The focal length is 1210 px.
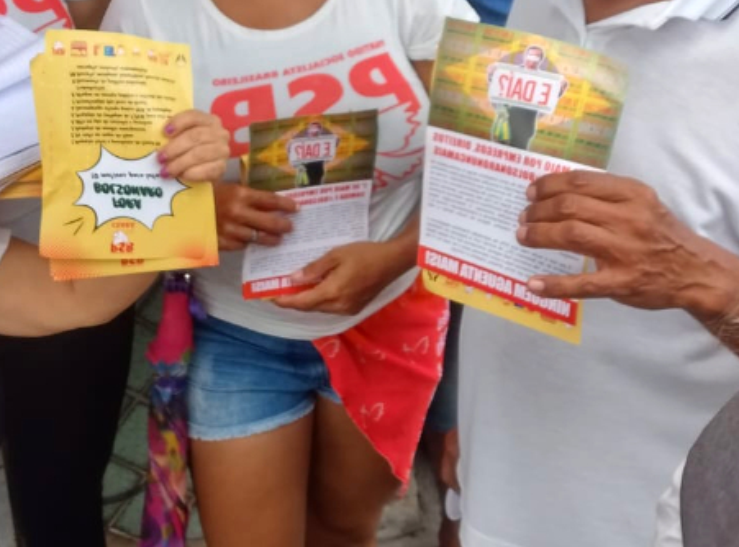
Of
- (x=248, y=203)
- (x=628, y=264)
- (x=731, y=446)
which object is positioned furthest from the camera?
(x=248, y=203)

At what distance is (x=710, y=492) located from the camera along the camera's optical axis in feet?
4.11

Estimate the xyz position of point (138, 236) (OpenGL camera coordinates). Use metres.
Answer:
(-0.36, 0.06, -1.88)

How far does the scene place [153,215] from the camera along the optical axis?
1889mm

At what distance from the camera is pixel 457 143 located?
1.75 metres

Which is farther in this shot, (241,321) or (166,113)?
(241,321)

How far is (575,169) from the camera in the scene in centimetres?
166

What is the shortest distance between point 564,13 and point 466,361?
23.6 inches

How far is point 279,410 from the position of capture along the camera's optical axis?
2.32m

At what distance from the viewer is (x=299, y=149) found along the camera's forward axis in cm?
205

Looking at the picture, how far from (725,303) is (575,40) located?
18.1 inches

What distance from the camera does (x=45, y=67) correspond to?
1.72 m

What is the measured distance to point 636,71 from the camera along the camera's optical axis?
1.72 meters

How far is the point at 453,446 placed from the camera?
2.96m

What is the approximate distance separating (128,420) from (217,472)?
3.26 feet

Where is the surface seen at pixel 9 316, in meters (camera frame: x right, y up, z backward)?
(-0.62, -0.07, -2.07)

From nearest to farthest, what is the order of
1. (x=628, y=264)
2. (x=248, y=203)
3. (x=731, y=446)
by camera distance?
(x=731, y=446)
(x=628, y=264)
(x=248, y=203)

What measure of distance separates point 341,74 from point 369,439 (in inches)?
27.9

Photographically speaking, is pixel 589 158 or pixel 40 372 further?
pixel 40 372

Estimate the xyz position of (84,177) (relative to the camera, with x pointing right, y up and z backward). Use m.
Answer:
(-0.43, 0.15, -1.82)

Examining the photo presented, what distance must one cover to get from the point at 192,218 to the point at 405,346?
0.60 m

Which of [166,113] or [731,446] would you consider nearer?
[731,446]

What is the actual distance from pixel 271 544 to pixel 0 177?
94cm
